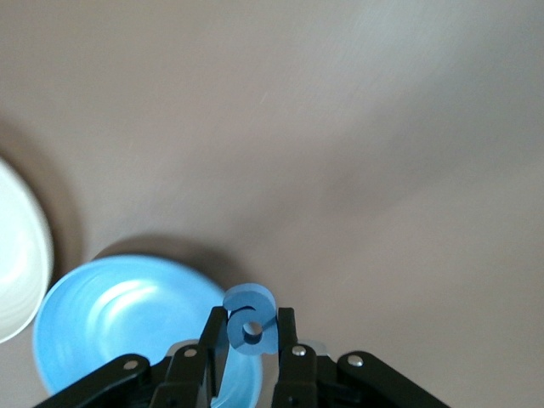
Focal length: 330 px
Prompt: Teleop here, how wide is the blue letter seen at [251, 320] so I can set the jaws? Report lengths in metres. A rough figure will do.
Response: Just about 0.02 m.

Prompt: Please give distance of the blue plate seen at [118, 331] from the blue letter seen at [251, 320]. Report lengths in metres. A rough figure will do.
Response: Straight line: 0.21 m.

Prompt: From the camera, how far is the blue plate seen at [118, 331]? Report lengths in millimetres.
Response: The camera is 300 mm from the blue plate seen at [118, 331].

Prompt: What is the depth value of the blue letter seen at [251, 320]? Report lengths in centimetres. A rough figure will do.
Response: Maybe 15 cm.

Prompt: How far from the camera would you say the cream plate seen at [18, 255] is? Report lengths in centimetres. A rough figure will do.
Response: Looks like 29 cm.

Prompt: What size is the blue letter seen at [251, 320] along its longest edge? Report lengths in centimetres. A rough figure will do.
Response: around 3 cm

